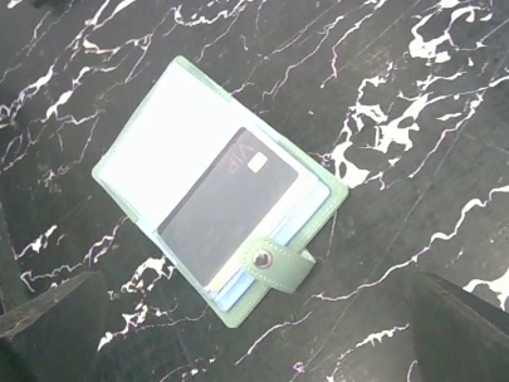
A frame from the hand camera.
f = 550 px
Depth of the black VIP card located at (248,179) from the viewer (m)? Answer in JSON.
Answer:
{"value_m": 0.320}
